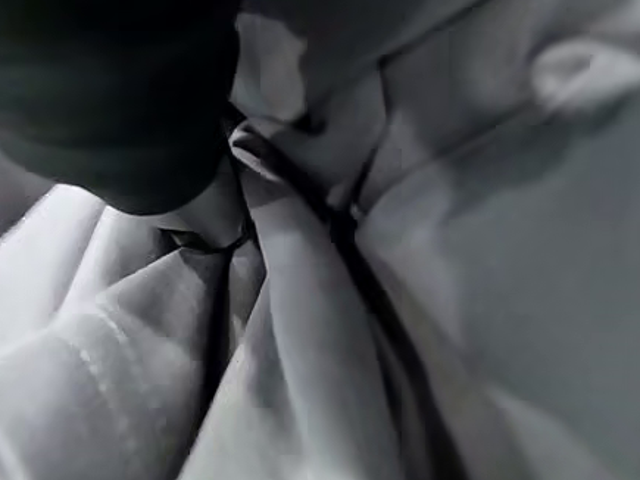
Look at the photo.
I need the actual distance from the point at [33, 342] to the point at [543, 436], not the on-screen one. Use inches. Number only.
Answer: 3
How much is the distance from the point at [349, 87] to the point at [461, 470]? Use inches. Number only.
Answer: 3
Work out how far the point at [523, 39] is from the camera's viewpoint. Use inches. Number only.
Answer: 3
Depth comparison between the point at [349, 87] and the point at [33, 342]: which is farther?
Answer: point at [349, 87]
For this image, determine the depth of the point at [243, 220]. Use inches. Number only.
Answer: 3
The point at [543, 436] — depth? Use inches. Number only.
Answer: 3
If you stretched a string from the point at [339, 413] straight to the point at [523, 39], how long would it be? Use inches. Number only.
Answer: 3
